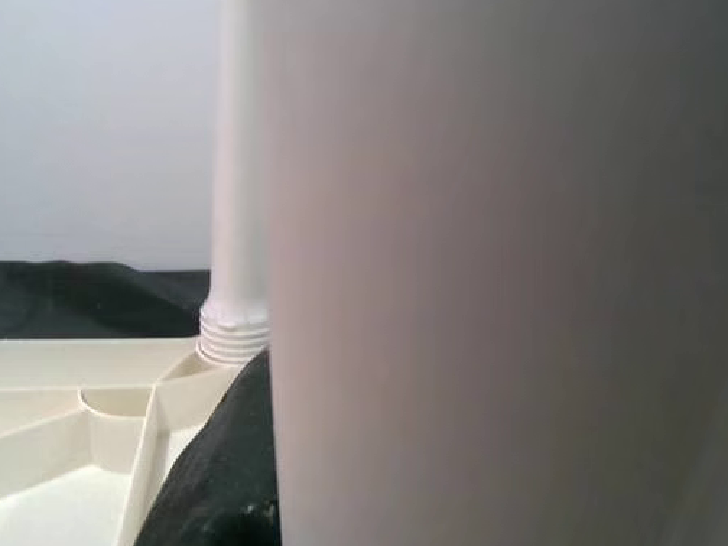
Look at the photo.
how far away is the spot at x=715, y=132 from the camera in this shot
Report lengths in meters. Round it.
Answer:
0.04
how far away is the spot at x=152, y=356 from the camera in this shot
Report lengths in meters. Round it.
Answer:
0.29
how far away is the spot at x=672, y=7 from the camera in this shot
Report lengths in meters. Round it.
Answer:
0.04
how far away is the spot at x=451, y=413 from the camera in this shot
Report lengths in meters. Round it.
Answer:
0.05
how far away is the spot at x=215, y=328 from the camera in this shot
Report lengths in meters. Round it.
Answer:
0.29
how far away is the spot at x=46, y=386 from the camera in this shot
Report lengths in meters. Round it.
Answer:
0.28
